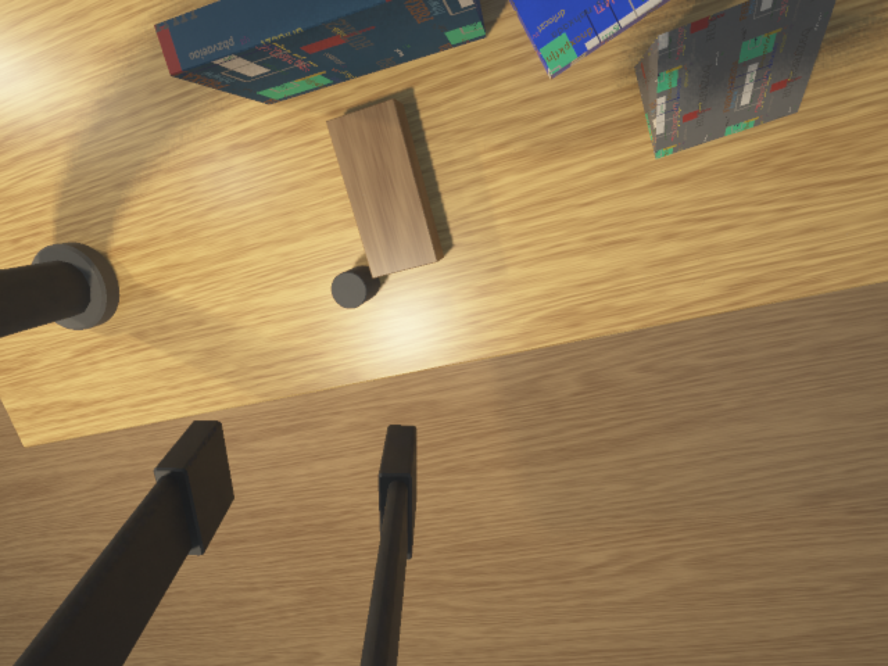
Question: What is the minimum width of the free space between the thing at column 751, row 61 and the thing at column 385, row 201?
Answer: 18.4 centimetres

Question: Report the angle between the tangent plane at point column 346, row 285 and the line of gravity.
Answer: 90 deg

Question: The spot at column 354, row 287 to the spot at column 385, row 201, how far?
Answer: 7.8 centimetres

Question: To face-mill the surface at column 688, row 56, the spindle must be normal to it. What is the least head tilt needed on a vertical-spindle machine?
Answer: 51 deg

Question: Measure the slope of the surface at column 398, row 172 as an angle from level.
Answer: 0 deg

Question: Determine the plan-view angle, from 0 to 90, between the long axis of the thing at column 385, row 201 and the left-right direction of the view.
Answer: 75 deg

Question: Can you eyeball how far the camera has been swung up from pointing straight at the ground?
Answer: 19 deg

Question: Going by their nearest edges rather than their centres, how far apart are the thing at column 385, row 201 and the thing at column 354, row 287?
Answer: 0.5 centimetres

